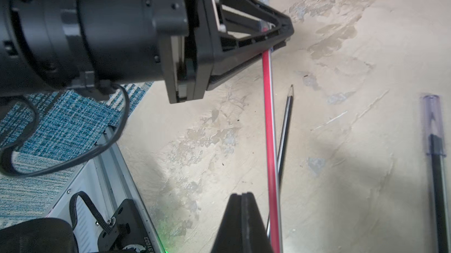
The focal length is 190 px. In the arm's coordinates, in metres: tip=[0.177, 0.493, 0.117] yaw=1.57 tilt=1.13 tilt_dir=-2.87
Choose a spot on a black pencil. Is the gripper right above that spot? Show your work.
Black pencil: at (286, 127)
Going straight down, the gripper lands at: (298, 221)
Offset right in the image ≈ 0.002 m
Offset up in the image ≈ 0.086 m
Image right, in the arm's axes = (cos(yaw), sin(yaw)) = (cos(1.57), sin(1.57)) = (0.001, 1.000)
Image up, in the arm's axes = (-sin(yaw), cos(yaw)) = (-1.000, 0.001)
Move = offset right × image right + offset up × image up = 0.002 × (0.001, 1.000) + 0.086 × (-1.000, 0.001) = (-0.086, 0.002) m
Target = tip + move = (0.177, 0.493) + (-0.086, 0.002) = (0.091, 0.495) m
Length of the move = √((-0.086)² + 0.002²) = 0.086 m
Lined up (within 0.02 m)? 0.086 ≥ 0.02, so no
